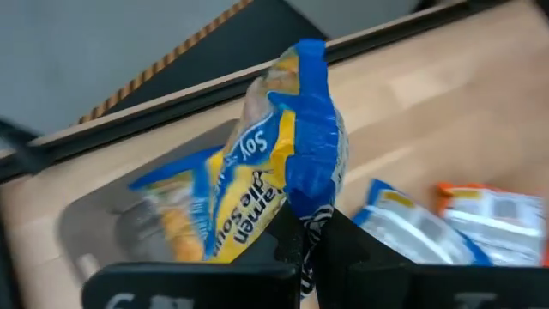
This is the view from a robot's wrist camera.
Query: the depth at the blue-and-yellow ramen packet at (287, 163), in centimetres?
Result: 8.9 cm.
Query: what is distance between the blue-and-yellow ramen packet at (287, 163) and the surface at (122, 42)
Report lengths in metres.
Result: 1.455 m.
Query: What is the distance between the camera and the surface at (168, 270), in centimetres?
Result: 3.5 cm.
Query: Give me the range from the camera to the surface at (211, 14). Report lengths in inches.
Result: 53.3 in.
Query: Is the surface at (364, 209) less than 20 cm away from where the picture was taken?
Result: No.
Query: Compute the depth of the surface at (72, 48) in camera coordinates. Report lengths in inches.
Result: 47.5 in.
